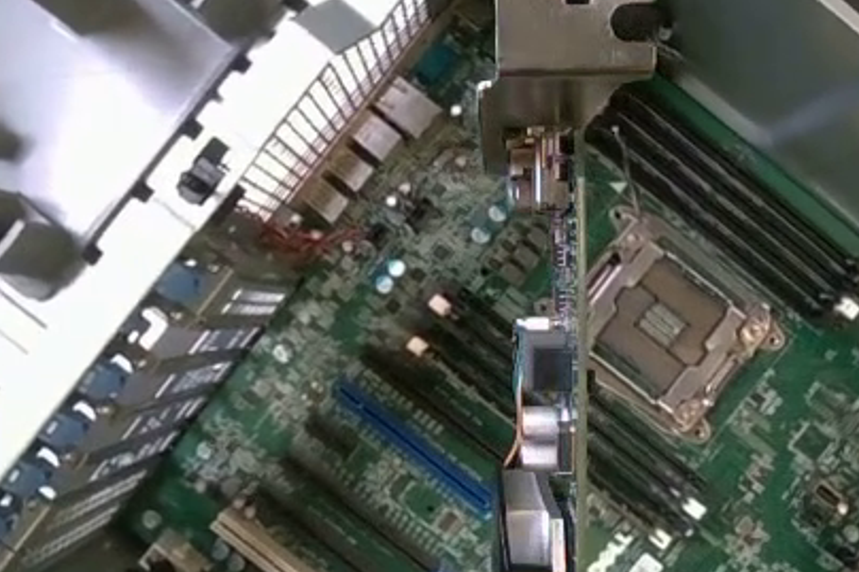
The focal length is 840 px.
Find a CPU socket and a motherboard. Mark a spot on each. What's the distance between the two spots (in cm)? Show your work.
CPU socket: pixel (675, 330), depth ≈ 38.9 cm
Motherboard: pixel (783, 383), depth ≈ 39.3 cm
Offset across the image ≈ 5.7 cm
Depth offset = 39.3 - 38.9 = 0.4 cm
Total distance = √(offset across the image² + depth offset²) = √(5.7² + 0.4²) = 5.7 cm
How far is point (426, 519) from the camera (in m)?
0.394
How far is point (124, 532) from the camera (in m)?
0.393
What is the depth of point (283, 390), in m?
0.391
